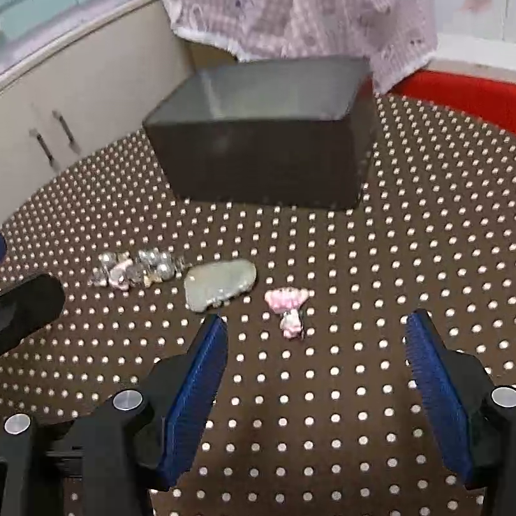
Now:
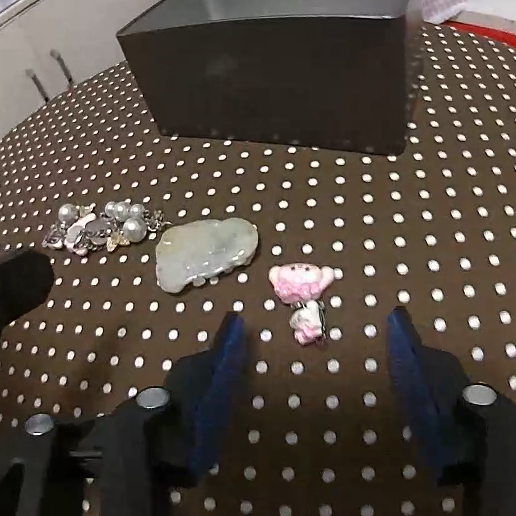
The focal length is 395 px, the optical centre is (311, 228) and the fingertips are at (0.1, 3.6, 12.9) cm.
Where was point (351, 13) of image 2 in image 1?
[311, 114]
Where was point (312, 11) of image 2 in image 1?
[285, 111]
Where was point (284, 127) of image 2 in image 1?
[269, 191]
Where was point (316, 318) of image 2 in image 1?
[297, 320]
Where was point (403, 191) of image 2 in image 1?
[357, 235]
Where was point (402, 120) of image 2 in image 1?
[355, 185]
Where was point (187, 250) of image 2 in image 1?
[207, 283]
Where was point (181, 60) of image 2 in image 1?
[191, 144]
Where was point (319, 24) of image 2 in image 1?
[289, 122]
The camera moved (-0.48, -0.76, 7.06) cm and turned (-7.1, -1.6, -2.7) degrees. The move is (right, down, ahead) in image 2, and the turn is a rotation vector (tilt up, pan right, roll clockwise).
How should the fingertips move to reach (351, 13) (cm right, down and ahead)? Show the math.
Same point in image 1: (311, 114)
Lens distortion: too large to triangulate
Depth ≈ 13.1 cm
Right of the camera ≈ 1.5 cm
Down from the camera ≈ -8.0 cm
Offset = (right, down, depth) - fingertips = (1.5, -8.0, 13.1) - (0.1, 3.6, 12.9) = (1.4, -11.6, 0.2) cm
Between the fingers? no
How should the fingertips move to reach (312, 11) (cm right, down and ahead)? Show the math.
Same point in image 1: (285, 111)
Lens distortion: too large to triangulate
Depth ≈ 13.7 cm
Right of the camera ≈ 0.1 cm
Down from the camera ≈ -8.4 cm
Offset = (right, down, depth) - fingertips = (0.1, -8.4, 13.7) - (0.1, 3.6, 12.9) = (0.0, -12.0, 0.8) cm
Between the fingers? no
